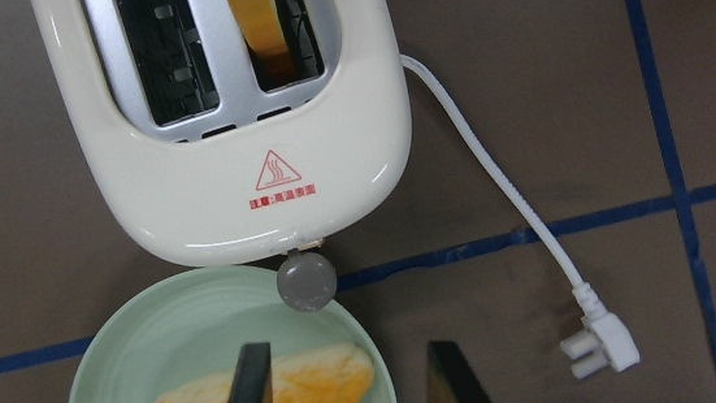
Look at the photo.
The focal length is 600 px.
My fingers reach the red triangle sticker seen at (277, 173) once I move 2.2 centimetres left, 4.8 centimetres up and 6.8 centimetres forward.
